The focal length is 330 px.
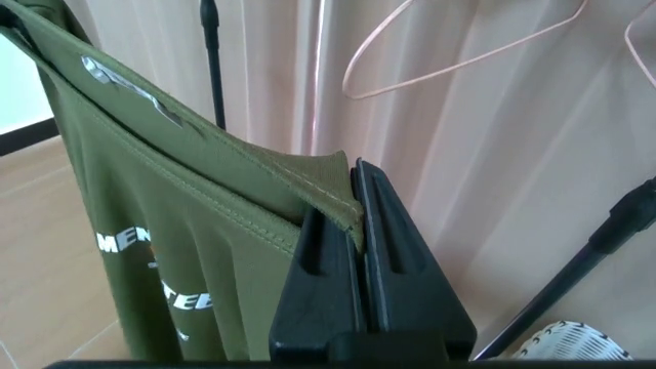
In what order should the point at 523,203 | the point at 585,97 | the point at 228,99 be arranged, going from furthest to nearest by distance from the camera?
the point at 228,99 > the point at 523,203 > the point at 585,97

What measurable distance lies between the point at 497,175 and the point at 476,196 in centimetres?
6.5

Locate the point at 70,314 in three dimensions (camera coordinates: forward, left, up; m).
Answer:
(0.930, 0.720, -0.361)

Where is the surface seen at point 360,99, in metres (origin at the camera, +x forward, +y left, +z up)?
(0.641, -0.067, 0.165)

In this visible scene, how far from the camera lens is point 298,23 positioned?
60.6 cm

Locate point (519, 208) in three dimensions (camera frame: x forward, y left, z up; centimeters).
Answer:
(60.0, -35.1, -4.1)

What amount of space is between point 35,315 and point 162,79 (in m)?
0.755

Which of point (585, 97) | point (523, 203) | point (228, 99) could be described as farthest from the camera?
point (228, 99)

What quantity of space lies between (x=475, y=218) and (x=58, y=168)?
1.540m

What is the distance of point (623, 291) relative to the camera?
0.574 metres

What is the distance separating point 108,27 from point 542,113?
1102 mm

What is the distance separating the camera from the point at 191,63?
0.842 meters

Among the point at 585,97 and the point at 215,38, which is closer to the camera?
the point at 585,97

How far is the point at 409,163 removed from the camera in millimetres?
668

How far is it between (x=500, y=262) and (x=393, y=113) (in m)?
0.394

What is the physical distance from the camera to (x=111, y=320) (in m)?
0.922

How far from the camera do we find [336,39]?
0.572 metres

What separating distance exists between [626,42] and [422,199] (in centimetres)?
41.0

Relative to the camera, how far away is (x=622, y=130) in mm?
439

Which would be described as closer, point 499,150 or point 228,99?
point 499,150

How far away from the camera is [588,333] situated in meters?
0.570

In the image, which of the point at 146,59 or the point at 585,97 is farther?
the point at 146,59

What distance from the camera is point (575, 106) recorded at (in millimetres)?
452
